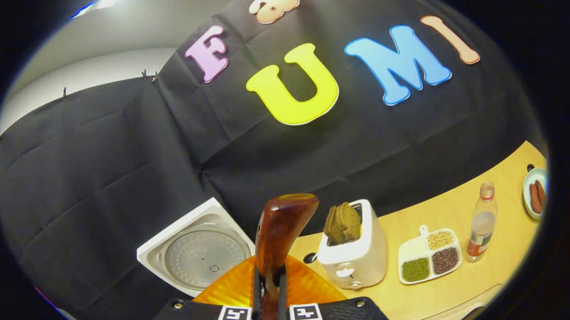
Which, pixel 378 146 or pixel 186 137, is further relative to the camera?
pixel 186 137

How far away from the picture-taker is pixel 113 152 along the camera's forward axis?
695 millimetres

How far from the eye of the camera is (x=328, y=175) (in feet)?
2.598

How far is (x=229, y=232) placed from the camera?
0.364 m

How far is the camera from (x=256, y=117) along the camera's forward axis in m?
0.843

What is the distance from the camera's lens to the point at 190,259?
1.031 ft

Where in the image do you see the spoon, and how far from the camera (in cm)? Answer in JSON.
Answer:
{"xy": [278, 228], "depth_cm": 8.5}

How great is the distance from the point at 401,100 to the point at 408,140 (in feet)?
0.575

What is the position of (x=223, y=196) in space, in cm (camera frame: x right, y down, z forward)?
(-36.0, 23.9, 104.2)

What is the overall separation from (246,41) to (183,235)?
95.5 centimetres

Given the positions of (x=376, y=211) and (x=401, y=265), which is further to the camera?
(x=376, y=211)

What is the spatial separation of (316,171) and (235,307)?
769 mm

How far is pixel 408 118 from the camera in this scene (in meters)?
0.586

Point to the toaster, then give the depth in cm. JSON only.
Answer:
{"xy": [356, 254], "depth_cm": 30.9}

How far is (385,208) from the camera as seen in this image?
2.387 ft

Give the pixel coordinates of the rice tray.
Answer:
(429, 254)

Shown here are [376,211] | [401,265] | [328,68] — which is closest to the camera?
[401,265]

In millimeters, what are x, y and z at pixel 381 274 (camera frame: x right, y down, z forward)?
(247, 306, 327)

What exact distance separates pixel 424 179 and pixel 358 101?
450 mm

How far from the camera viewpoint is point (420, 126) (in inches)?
22.47
